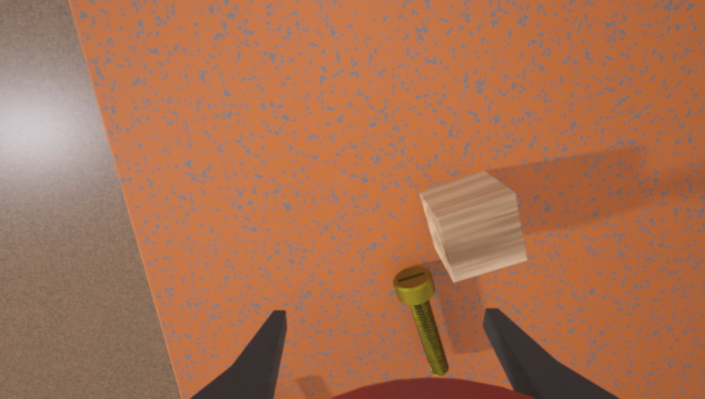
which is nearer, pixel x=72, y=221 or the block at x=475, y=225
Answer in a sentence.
Of pixel x=72, y=221 and the block at x=475, y=225, the lower depth value goes to the block at x=475, y=225.

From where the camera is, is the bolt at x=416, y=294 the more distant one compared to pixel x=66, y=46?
no

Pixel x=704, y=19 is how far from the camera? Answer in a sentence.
Pixel x=704, y=19 is at a depth of 17.2cm.

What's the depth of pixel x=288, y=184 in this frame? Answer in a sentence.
The distance from the camera to pixel x=288, y=184 is 19.1cm.

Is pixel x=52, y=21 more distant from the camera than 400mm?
yes

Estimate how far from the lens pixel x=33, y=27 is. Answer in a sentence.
Measured from the camera, pixel x=33, y=27 is 78.7cm away.

